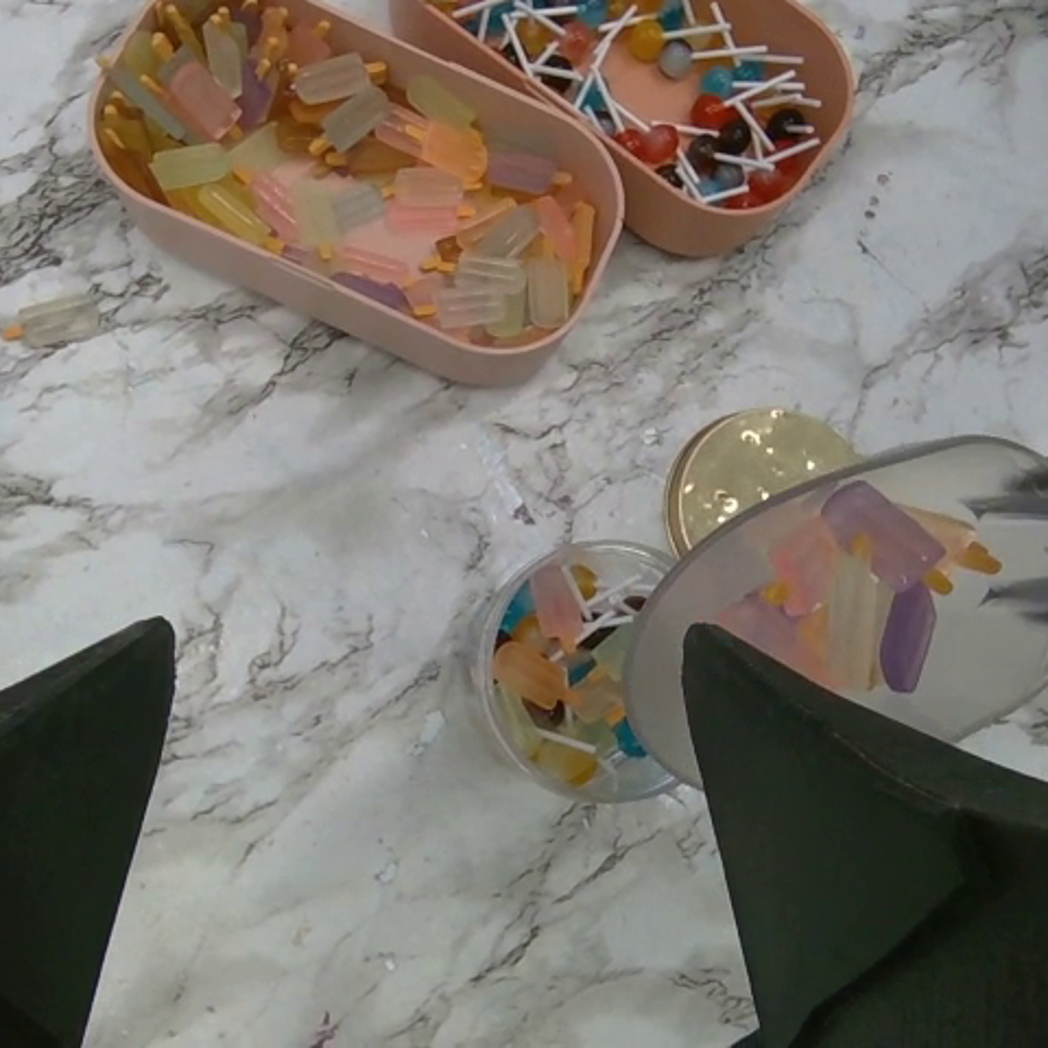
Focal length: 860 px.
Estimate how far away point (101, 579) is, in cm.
31.2
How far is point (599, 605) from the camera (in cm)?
31.4
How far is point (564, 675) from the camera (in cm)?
30.2
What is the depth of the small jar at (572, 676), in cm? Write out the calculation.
Actual size ≈ 9.3 cm
Edges: (571, 544), (573, 798)
Size in the image = √((573 − 571)² + (798 − 544)²) = 254 px
Distance = focal length × actual size ÷ size in the image = 860 × 9.3 ÷ 254 = 31.5 cm
